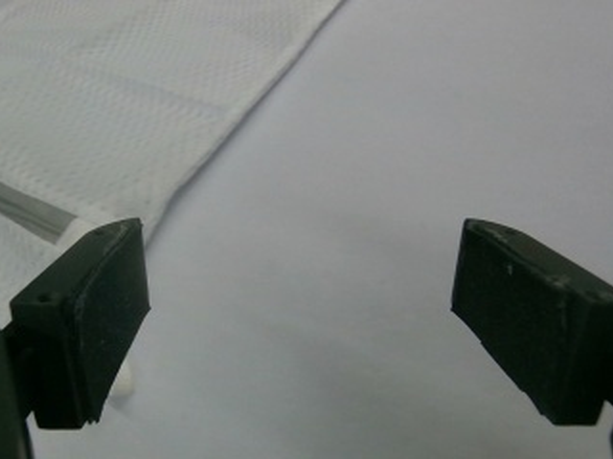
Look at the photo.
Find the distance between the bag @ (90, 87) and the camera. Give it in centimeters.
I'd estimate 27.1 centimeters.
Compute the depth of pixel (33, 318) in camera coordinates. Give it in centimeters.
I'd estimate 6.3 centimeters.
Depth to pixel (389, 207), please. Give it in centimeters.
It's 18.9 centimeters away.
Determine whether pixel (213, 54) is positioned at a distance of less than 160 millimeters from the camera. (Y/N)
N
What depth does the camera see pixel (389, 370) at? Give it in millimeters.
Looks like 145 millimeters.
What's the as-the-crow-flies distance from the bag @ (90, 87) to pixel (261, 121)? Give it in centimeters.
Around 13.1 centimeters, point to point.
